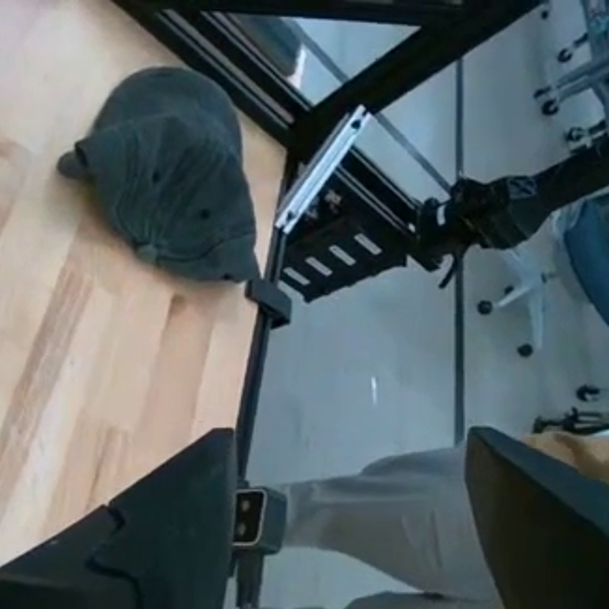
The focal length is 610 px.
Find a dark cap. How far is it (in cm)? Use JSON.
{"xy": [157, 157], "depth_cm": 49.3}
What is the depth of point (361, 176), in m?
0.82
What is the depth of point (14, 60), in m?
0.48
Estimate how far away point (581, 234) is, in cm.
281.6
